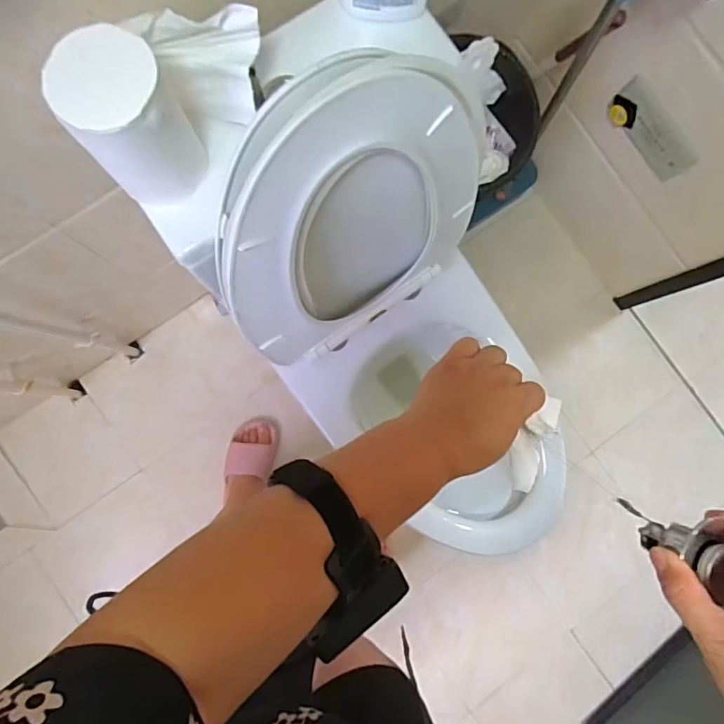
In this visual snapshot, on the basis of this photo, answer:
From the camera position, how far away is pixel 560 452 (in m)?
0.876

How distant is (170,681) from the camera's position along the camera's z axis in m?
0.210

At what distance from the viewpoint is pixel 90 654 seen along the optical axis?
7.62 inches

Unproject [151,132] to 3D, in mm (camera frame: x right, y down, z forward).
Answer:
(-158, -172, 388)

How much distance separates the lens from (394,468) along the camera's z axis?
12.64 inches

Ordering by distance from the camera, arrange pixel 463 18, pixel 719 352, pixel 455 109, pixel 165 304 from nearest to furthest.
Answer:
pixel 455 109
pixel 463 18
pixel 165 304
pixel 719 352

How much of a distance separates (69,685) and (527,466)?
341 millimetres

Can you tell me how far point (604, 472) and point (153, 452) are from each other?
1.104 meters

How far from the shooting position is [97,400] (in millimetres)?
1195

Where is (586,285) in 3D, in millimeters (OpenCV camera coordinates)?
(566, -193, 1303)

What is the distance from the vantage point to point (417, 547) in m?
1.229

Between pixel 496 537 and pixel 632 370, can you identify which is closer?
pixel 496 537

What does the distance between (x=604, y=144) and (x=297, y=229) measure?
2.731 feet

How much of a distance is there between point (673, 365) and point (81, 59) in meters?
1.360

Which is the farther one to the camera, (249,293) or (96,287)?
(96,287)

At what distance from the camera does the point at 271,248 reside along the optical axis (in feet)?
1.680

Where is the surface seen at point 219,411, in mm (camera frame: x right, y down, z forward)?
(-333, 116, 1212)

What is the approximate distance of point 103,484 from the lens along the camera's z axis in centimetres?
122.0

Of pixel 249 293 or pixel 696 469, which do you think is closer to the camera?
pixel 249 293

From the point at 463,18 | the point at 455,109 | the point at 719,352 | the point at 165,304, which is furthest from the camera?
the point at 719,352

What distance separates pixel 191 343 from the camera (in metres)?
1.190

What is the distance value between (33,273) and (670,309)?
1342 mm

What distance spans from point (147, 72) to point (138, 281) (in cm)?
66.0
